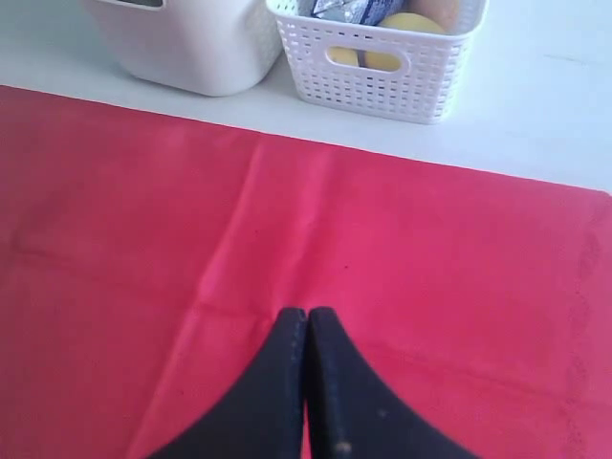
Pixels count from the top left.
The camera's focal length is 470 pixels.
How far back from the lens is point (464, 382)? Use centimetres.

Point (464, 382) sits about 26.5cm away.

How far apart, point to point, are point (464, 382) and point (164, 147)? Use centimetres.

The distance is about 27.4cm.

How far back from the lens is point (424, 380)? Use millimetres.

It's roughly 268mm from the lens.

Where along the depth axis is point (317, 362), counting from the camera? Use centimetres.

Its depth is about 9.0cm.

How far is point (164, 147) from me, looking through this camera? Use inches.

Maybe 14.9in.

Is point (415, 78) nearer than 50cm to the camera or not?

yep

